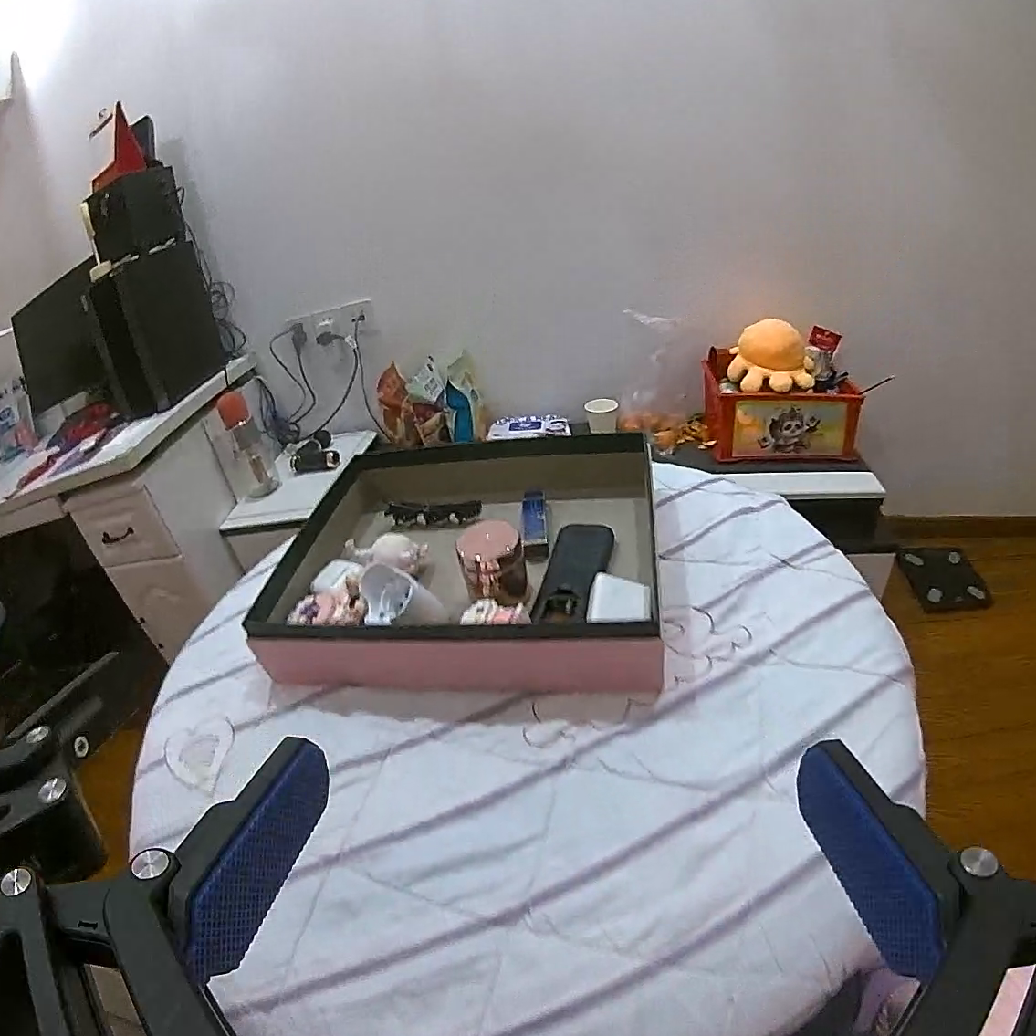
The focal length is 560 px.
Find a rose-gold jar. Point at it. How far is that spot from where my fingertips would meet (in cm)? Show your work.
Where the fingertips would meet: at (563, 740), depth ≈ 12.9 cm
Rose-gold jar: at (490, 550), depth ≈ 35.4 cm
Forward = object depth − fingertip depth = 35.4 − 12.9 = 22.5 cm
Right of the fingertips ≈ -4.4 cm
Down from the fingertips ≈ -5.9 cm
Straight-line distance = √(forward² + right² + down²) = √(22.5² + (-4.4)² + (-5.9)²) = 23.7 cm
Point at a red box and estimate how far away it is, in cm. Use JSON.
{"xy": [805, 427], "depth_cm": 101.7}
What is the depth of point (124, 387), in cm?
89.2
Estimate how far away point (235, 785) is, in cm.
29.0
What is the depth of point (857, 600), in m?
0.351
